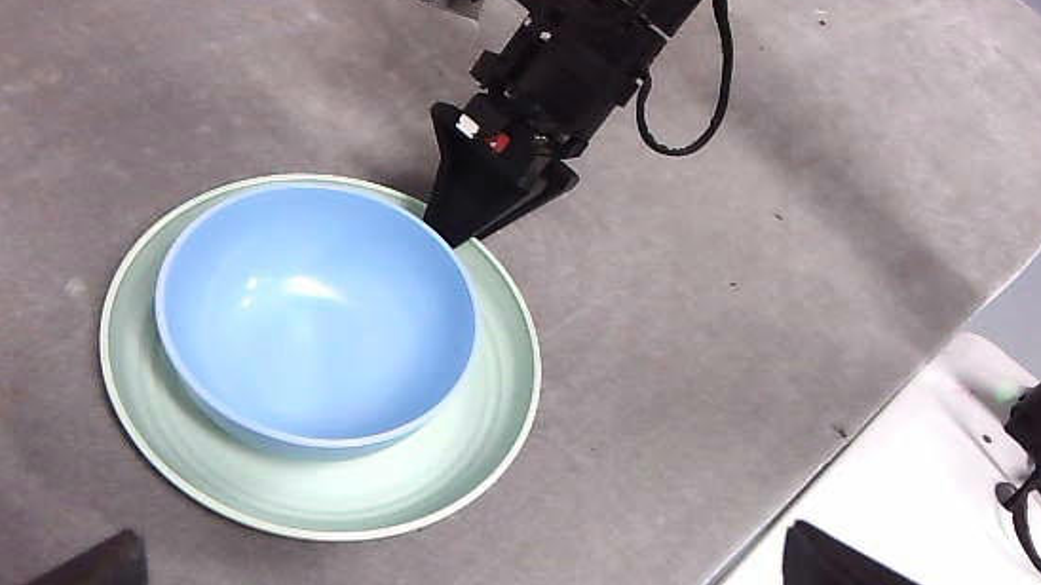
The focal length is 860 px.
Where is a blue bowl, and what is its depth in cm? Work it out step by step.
Location: (316, 308)
Edges: (156, 319), (475, 319)
Apparent size = 475 − 156 = 319 px
Physical size ≈ 14.2 cm
Distance from the camera = focal length × physical size / apparent size = 860 × 14.2 / 319 = 38.3 cm
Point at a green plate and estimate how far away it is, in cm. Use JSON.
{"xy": [397, 489], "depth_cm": 38.4}
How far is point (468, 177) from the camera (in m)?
0.433
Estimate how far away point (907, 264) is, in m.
0.576
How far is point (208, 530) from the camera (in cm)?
36.0
